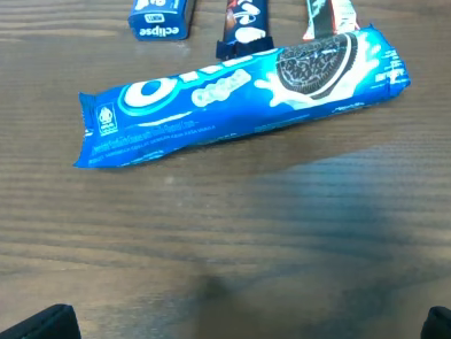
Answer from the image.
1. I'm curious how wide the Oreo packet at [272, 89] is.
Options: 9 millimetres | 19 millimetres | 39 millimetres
39 millimetres
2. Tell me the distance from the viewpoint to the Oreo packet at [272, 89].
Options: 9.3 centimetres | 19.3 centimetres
19.3 centimetres
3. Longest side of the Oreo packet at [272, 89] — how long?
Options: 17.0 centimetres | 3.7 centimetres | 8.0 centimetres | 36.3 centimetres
17.0 centimetres
